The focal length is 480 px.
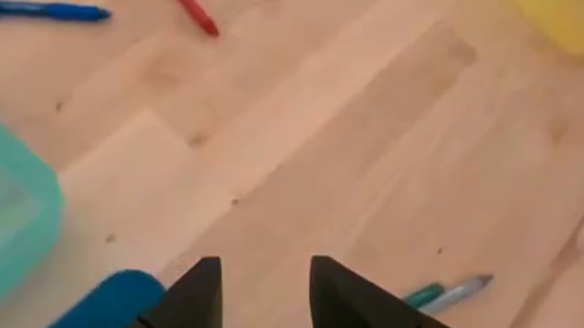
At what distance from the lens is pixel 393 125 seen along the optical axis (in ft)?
1.263

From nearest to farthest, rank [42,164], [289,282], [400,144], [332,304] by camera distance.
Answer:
[332,304]
[42,164]
[289,282]
[400,144]

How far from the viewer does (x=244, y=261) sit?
30.7 centimetres

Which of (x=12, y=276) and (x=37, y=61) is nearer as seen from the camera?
(x=12, y=276)

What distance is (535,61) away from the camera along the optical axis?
0.455 metres

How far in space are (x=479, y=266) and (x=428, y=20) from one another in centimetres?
21.6

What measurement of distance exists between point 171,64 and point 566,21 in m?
0.363

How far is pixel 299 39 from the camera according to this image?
397mm

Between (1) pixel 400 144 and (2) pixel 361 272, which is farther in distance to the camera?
(1) pixel 400 144

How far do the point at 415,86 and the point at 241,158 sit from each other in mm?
160

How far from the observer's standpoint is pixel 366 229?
341mm

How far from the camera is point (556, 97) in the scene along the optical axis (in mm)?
443

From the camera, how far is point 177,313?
0.237 ft

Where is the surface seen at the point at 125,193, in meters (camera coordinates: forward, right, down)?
(0.304, -0.109, 0.019)

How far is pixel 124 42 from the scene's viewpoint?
13.86 inches

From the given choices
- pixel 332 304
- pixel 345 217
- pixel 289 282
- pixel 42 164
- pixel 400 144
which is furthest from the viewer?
pixel 400 144

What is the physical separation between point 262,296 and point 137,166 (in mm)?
119

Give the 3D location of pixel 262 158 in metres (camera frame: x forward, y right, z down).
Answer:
(0.342, -0.022, -0.004)

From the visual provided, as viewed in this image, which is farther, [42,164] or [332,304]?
[42,164]

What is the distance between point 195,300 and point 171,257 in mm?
228

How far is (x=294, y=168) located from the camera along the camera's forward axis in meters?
0.346

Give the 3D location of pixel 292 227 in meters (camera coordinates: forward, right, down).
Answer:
(0.326, -0.001, 0.043)

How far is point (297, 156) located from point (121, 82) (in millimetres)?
138
